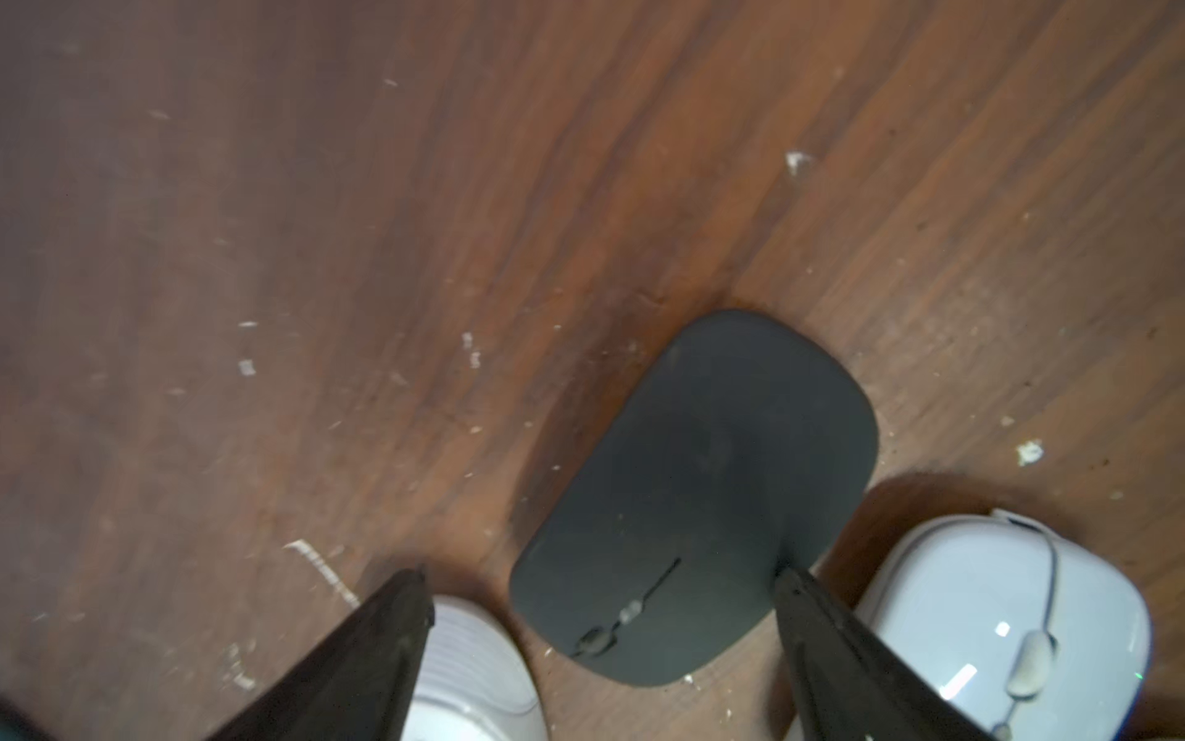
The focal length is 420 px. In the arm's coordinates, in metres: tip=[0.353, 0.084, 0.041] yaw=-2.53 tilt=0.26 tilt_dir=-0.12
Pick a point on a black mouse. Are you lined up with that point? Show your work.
Black mouse: at (706, 461)
Spot straight below the gripper: (610, 537)
Error right in the picture ≈ 0.024 m
Error up in the picture ≈ 0.024 m
Picture right, in the arm's axes = (cos(yaw), sin(yaw)) = (cos(-2.53), sin(-2.53)) = (-0.819, -0.574)
Picture up, in the arm's axes = (-sin(yaw), cos(yaw)) = (0.574, -0.819)
Move = error right · picture right + error up · picture up = 0.024 · (-0.819, -0.574) + 0.024 · (0.574, -0.819) = (-0.006, -0.033) m
Goal = tip + move = (0.353, 0.084) + (-0.006, -0.033) = (0.347, 0.051) m
Length of the move = √((-0.006)² + (-0.033)²) = 0.034 m
Lined up (within 0.02 m)? 0.034 ≥ 0.02, so no
